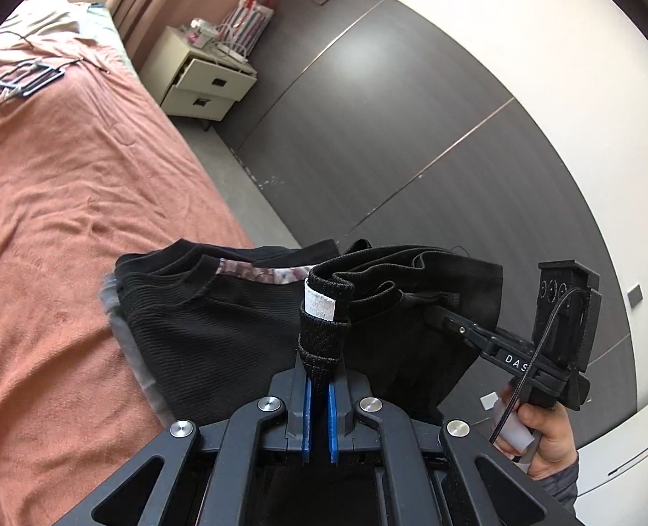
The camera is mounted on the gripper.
Taking 37 cm as the threshold, is the surface at 263,324 beyond it from the camera? (Y/N)
Answer: N
camera to the surface at 471,393 distance pls
Roughly is fine.
Answer: 112 cm
Determine whether the surface at 303,54 is located at a distance greater than 200 cm from the camera. (Y/N)
Answer: N
From the camera, how far is the surface at 398,418? Roughly is fine.
Answer: 7 cm
